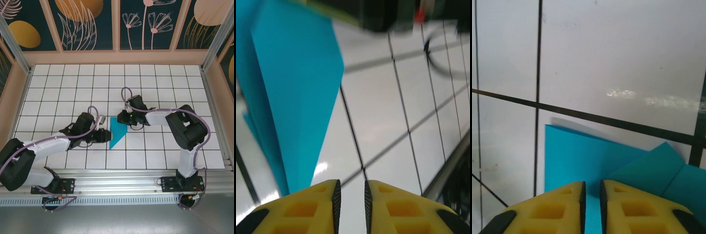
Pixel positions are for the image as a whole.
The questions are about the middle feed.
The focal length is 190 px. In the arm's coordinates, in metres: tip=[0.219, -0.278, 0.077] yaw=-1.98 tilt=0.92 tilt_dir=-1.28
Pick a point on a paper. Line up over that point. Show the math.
Paper: pixel (292, 88)
Spot straight below the gripper: (287, 170)
Error right in the image ≈ 0.002 m
Error up in the image ≈ 0.062 m
Image right, in the arm's axes = (cos(yaw), sin(yaw)) = (cos(-1.98), sin(-1.98)) = (-0.398, -0.917)
Image up, in the arm's axes = (-sin(yaw), cos(yaw)) = (0.917, -0.398)
Move = error right × image right + error up × image up = 0.002 × (-0.398, -0.917) + 0.062 × (0.917, -0.398) = (0.056, -0.027) m
Target = tip + move = (0.219, -0.278) + (0.056, -0.027) = (0.275, -0.305) m
Length of the move = √(0.056² + (-0.027)²) = 0.062 m
Lined up before moving (within 0.02 m)? 0.062 ≥ 0.02, so no
